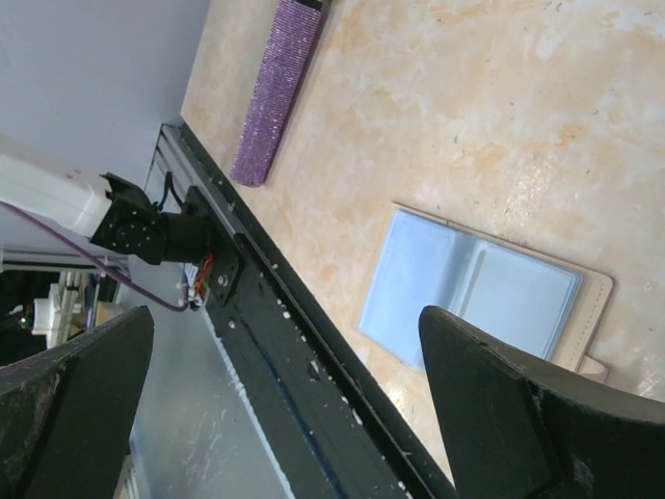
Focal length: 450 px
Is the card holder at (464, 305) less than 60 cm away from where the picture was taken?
yep
